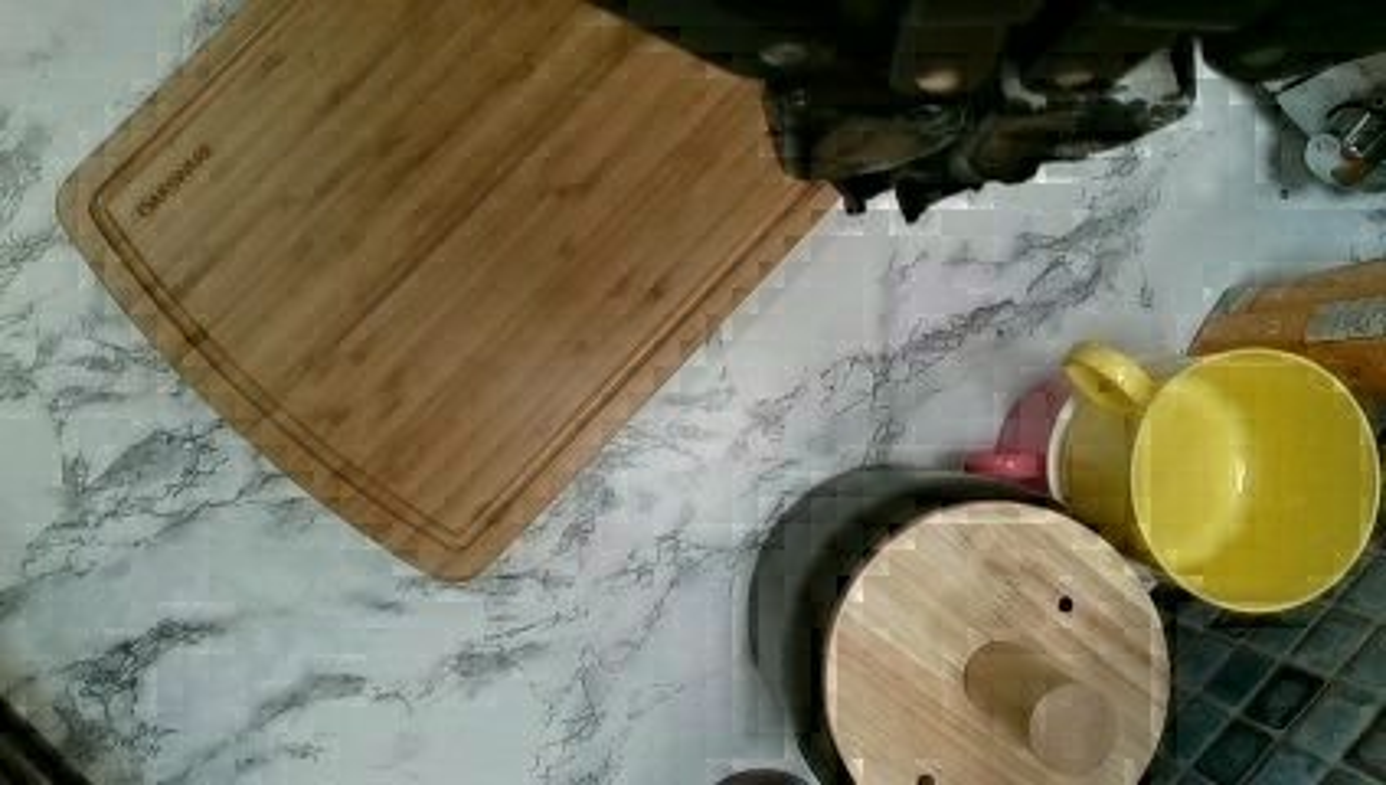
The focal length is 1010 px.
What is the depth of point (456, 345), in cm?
53.1
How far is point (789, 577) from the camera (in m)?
0.454
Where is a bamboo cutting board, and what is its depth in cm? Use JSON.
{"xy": [429, 217], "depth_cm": 53.1}
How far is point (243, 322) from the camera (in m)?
0.523
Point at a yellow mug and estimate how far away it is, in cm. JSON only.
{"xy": [1220, 469], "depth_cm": 47.8}
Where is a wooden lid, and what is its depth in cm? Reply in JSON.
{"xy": [998, 662], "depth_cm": 38.4}
